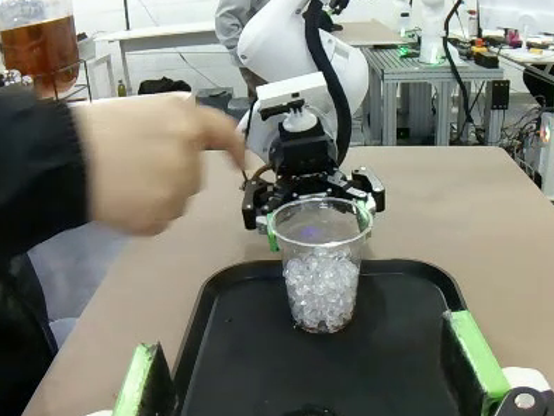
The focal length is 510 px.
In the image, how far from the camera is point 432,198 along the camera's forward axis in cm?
71.3

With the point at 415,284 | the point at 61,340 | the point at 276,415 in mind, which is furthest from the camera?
the point at 61,340

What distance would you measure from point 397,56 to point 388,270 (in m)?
2.208

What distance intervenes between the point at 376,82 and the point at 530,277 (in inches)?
93.76

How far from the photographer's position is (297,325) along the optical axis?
47.6 cm

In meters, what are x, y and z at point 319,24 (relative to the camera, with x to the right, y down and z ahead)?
(0.053, -0.231, 0.609)

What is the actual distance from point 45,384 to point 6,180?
0.251 m

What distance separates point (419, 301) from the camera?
499 millimetres

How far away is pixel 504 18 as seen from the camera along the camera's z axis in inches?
89.76

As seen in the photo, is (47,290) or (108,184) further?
(47,290)

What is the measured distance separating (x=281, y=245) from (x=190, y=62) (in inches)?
141.96

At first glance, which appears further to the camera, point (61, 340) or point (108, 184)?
point (61, 340)

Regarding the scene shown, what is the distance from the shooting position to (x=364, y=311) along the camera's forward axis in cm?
49.1

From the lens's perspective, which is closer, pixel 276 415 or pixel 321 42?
pixel 276 415

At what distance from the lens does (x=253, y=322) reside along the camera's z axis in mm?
483

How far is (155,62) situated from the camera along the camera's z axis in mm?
3785

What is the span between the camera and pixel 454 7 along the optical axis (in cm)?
227.5

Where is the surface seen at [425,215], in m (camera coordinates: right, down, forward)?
(0.201, 0.011, 0.668)

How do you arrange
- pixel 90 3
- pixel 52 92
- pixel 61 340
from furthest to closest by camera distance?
1. pixel 90 3
2. pixel 61 340
3. pixel 52 92

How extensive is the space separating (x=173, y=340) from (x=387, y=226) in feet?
1.044

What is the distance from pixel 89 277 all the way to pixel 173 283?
6.020 feet

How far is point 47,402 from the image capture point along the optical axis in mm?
391

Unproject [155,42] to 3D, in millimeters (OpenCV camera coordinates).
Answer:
(-853, -1143, 3335)
